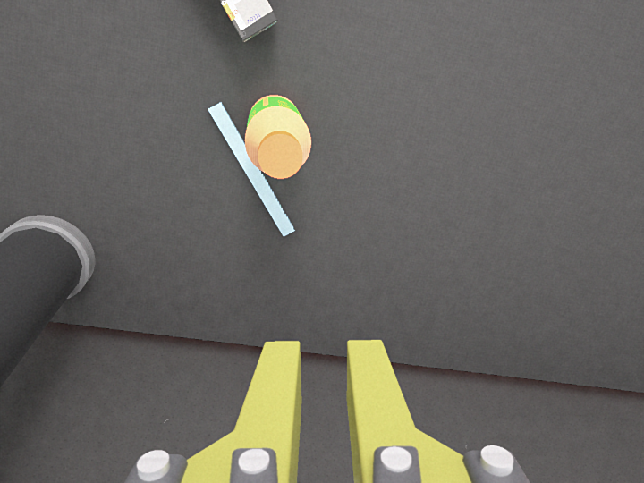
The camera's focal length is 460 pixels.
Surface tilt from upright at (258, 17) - 90°
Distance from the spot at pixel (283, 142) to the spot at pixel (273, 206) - 17.7 cm
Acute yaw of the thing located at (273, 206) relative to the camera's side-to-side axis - 63°
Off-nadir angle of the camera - 24°
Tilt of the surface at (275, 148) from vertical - 90°
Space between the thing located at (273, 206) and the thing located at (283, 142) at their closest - 1.1 cm
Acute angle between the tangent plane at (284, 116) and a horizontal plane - 69°
